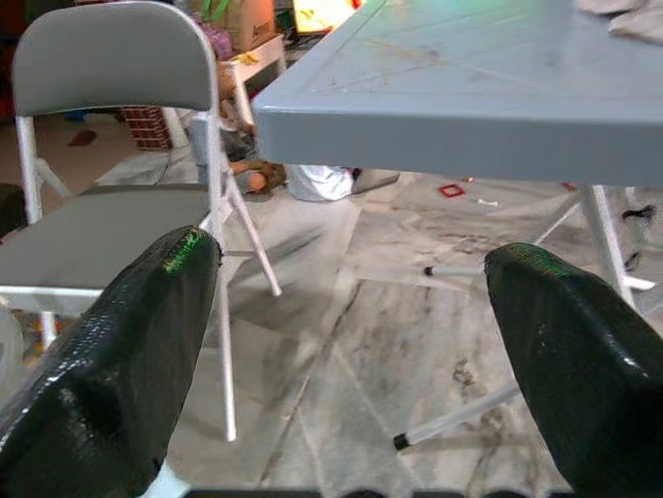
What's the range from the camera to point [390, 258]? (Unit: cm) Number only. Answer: 126.8
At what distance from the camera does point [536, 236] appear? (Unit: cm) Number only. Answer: 93.5
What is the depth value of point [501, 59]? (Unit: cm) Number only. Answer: 31.7
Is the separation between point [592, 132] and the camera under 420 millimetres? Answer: Yes
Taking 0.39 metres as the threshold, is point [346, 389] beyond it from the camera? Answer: Yes
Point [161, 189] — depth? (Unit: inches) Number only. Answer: 36.3
